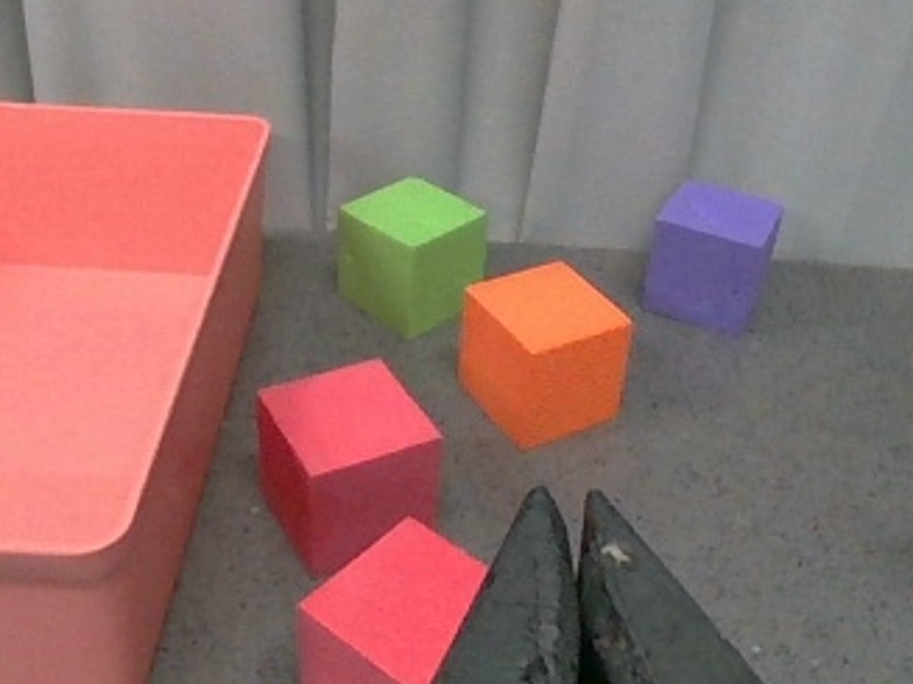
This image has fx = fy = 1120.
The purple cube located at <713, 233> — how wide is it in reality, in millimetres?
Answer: 65 millimetres
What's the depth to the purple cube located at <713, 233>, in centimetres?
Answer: 62.2 centimetres
